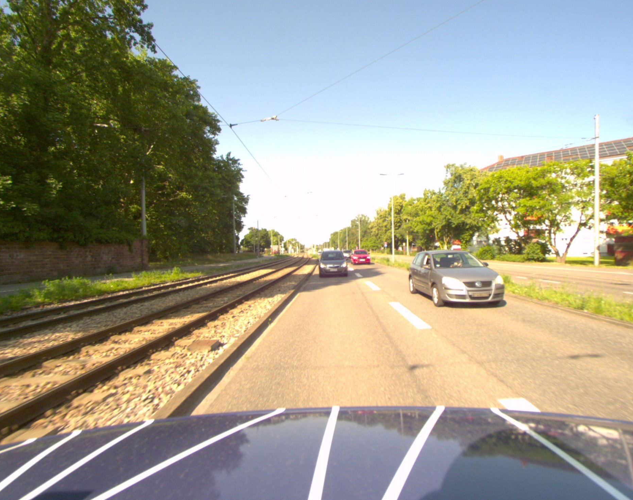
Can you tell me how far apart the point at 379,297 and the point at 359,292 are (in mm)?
1433

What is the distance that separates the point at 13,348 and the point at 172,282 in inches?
441

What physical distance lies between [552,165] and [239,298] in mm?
26669

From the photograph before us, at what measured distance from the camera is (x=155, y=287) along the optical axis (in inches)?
597

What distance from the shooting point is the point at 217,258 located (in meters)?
41.0

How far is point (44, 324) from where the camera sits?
811 cm

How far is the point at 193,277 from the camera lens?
63.1 feet

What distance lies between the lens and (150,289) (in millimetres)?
14738

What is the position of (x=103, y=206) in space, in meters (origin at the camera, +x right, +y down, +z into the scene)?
(-12.97, -2.64, 20.02)

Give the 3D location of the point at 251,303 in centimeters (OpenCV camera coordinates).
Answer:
(-193, 164, 957)

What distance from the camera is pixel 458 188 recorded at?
40.9 metres

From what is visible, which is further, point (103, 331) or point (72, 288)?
point (72, 288)

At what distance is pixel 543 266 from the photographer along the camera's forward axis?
71.7 feet

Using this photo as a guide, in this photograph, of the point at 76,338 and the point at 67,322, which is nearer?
the point at 76,338

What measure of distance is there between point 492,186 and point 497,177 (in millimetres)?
3851

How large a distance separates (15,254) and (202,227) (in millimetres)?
19296

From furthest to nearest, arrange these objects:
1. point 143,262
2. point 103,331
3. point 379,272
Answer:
point 143,262
point 379,272
point 103,331

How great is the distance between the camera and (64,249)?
17131 mm

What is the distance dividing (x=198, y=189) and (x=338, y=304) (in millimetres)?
23276

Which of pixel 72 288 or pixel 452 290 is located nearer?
pixel 452 290

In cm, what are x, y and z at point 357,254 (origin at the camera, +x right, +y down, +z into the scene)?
(466, 45, 3322)

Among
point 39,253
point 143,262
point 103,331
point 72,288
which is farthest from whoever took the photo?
point 143,262

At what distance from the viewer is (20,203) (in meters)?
14.2
